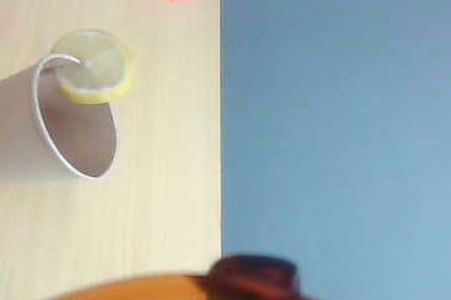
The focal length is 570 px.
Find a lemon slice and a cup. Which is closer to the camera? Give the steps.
Lemon slice: at (102, 74), depth ≈ 34.7 cm
Cup: at (15, 131), depth ≈ 31.2 cm
Compare the depths: 31.2 < 34.7
Answer: cup
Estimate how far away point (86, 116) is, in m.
0.369
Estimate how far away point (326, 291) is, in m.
1.831
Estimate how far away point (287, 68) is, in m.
2.234
